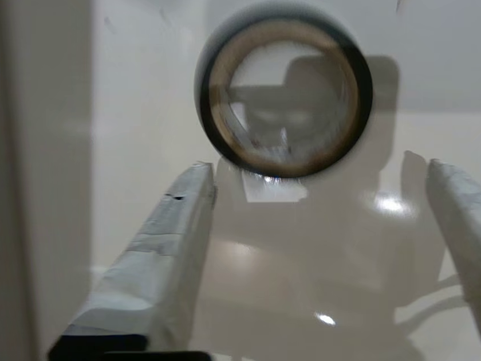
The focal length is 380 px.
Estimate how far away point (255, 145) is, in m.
0.159
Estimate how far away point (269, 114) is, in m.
0.158
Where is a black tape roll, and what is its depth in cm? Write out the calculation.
Pixel: (271, 24)
Endpoints: (195, 86), (372, 96)
Size in pixels = sqrt((372 - 195)^2 + (96 - 86)^2) = 177 px
Physical size ≈ 6.8 cm
Distance = focal length * physical size / size in pixels = 380 * 6.8 / 177 = 14.6 cm
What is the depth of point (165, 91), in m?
0.154
